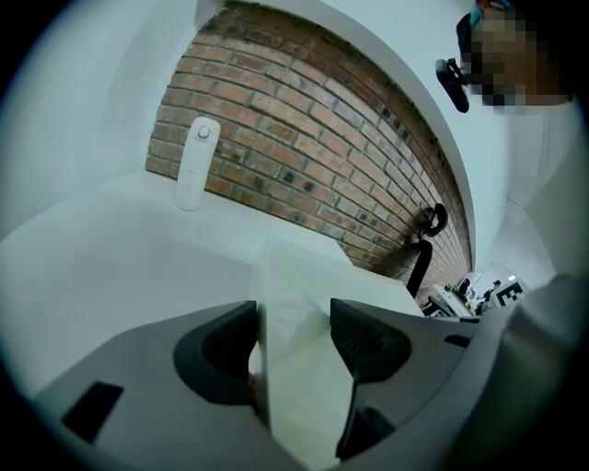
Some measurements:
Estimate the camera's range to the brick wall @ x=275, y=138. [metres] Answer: about 0.395 m
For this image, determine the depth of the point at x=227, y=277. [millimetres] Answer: about 219 mm
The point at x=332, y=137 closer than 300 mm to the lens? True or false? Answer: false
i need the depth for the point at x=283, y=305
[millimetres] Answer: about 94 mm
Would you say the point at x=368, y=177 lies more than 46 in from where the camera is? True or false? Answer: false
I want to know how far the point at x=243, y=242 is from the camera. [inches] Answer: about 12.3 in
